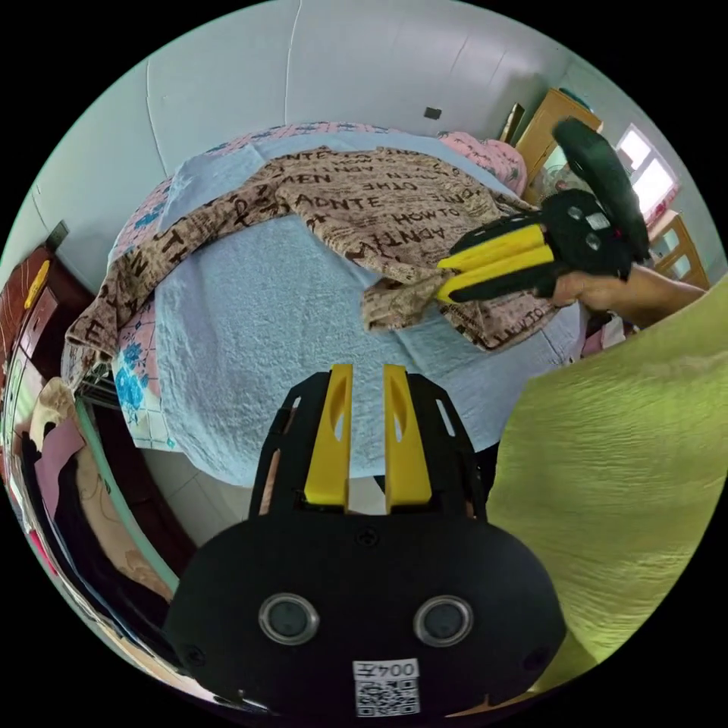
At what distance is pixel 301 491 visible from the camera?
62 millimetres

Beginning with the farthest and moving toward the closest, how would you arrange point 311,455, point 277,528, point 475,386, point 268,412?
point 475,386 → point 268,412 → point 311,455 → point 277,528

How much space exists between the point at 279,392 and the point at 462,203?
2.278 ft

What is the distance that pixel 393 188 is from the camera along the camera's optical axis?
443mm

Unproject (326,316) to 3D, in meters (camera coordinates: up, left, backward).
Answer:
(0.078, 0.058, -0.306)

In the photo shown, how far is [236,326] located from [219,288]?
0.09 metres

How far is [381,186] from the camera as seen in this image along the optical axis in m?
0.44

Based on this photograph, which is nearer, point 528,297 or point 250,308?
point 250,308

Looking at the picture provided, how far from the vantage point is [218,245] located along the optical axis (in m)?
0.32

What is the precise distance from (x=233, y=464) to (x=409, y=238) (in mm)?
488

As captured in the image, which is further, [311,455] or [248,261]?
[248,261]

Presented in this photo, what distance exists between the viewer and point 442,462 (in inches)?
2.78

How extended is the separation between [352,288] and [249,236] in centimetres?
24.1

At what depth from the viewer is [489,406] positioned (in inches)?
11.99

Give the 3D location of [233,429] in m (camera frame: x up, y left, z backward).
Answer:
(-0.074, 0.165, -0.230)

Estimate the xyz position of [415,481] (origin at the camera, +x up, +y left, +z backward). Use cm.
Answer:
(-3.8, -1.7, -6.6)

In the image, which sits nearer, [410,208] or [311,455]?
[311,455]

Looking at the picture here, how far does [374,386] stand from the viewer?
286 mm

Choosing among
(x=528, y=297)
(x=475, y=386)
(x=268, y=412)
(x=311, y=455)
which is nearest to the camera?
(x=311, y=455)

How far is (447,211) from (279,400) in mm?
590

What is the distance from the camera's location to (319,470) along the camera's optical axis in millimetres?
68

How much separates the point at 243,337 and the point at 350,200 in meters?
0.38

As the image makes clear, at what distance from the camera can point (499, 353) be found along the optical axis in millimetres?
339
